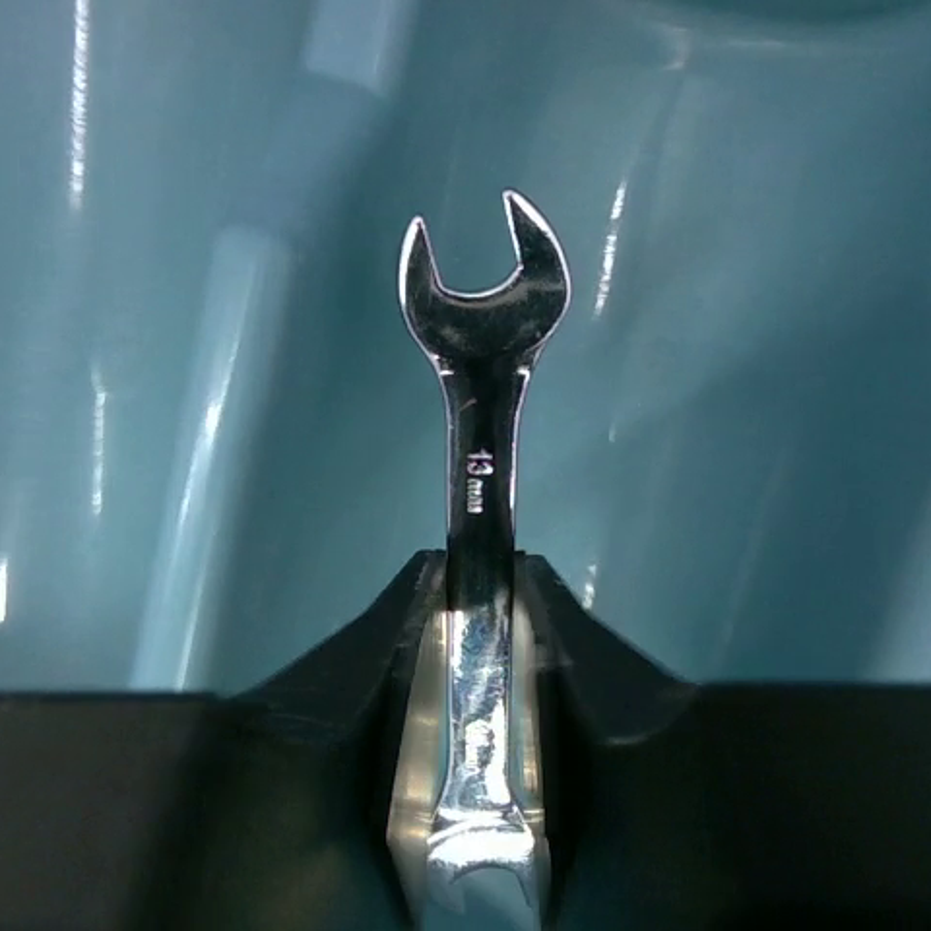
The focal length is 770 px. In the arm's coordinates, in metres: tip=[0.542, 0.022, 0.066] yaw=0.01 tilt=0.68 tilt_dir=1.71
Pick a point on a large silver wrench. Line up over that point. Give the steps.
Large silver wrench: at (481, 340)
Going straight down, the gripper lands at: (478, 569)
Gap right in the picture ≈ 0.003 m
Gap up in the picture ≈ 0.044 m
Picture right, in the arm's axes = (cos(yaw), sin(yaw)) = (cos(0.01), sin(0.01)) = (1.000, 0.010)
Picture up, in the arm's axes = (-sin(yaw), cos(yaw)) = (-0.010, 1.000)
Move = gap right × picture right + gap up × picture up = 0.003 × (1.000, 0.010) + 0.044 × (-0.010, 1.000) = (0.003, 0.044) m
Target = tip + move = (0.542, 0.022) + (0.003, 0.044) = (0.545, 0.066) m
Distance to move = √(0.003² + 0.044²) = 0.044 m
Lined up already (within 0.02 m)? 0.044 ≥ 0.02, so no
